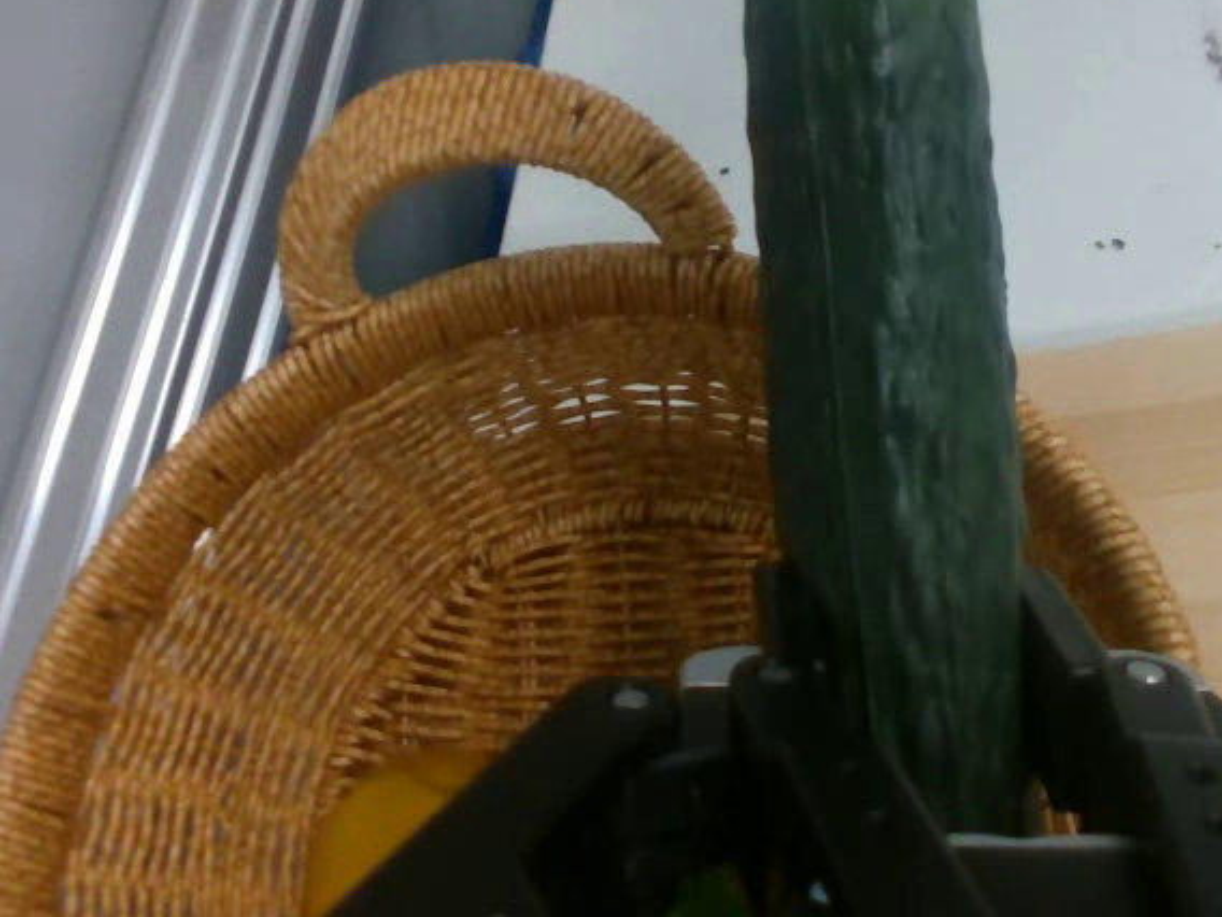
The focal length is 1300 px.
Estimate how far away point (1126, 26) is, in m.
0.384
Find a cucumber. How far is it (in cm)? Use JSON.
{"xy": [885, 360], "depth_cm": 15.1}
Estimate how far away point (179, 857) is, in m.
0.318
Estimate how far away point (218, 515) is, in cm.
32.3
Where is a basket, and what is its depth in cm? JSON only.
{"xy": [495, 123], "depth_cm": 27.3}
